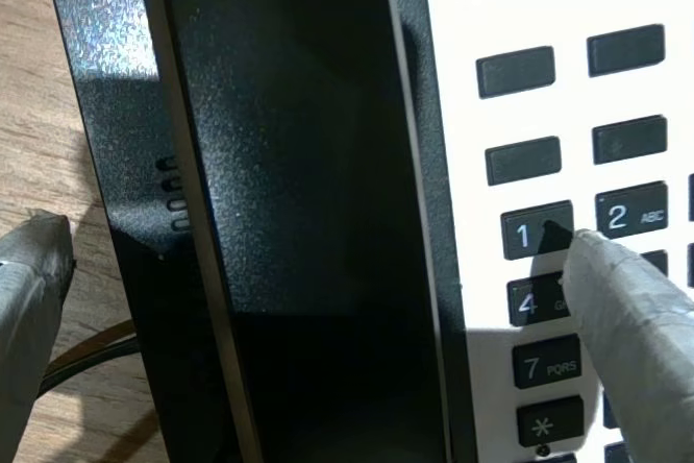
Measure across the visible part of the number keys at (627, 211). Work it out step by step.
Real size ≈ 1.4 cm
Edges: (597, 218), (667, 203)
Size in the image = √((667 − 597)² + (218 − 203)²) = 72 px
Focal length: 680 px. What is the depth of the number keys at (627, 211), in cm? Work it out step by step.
Depth = focal length × real size / size in the image = 680 × 1.4 / 72 = 13.2 cm
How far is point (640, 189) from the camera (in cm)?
13.6
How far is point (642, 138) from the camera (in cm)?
13.3
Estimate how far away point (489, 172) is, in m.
0.13
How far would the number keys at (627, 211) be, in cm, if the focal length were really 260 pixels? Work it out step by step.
Depth = focal length × real size / size in the image = 260 × 1.4 / 72 = 5.1 cm
